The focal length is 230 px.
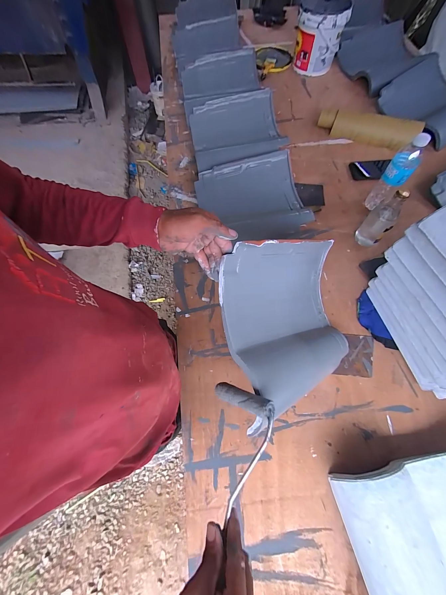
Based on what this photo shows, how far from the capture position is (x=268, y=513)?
44.2 cm

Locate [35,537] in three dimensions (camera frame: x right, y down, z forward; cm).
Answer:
(-85.9, 110.0, 104.1)

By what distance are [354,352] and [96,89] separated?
8.514 ft

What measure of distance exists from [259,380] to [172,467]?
109.1cm

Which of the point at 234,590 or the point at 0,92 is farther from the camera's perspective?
the point at 0,92

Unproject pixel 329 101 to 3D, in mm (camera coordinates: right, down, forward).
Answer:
(415, -767, 887)

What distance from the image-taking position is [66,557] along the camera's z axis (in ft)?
3.33

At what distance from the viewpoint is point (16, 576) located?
0.99 metres

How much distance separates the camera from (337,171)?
0.78 m

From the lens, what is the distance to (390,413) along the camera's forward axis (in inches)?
19.59

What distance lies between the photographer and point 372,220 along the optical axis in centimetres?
62.1

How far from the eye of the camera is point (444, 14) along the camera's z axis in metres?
1.40

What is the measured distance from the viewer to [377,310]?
1.918 ft

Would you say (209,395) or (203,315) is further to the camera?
(203,315)

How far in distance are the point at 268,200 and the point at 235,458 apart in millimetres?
744

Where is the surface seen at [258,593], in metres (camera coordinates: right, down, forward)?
(0.062, 0.519, 0.398)

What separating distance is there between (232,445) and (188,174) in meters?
0.84

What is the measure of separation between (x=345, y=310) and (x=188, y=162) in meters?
0.73

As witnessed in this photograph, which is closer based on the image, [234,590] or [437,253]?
[234,590]

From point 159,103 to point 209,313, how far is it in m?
2.37

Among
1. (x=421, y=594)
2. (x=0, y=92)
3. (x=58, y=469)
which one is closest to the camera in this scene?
(x=58, y=469)

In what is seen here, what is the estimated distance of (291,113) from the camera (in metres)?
0.90

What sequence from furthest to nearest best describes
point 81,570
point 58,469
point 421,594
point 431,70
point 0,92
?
1. point 0,92
2. point 81,570
3. point 431,70
4. point 421,594
5. point 58,469
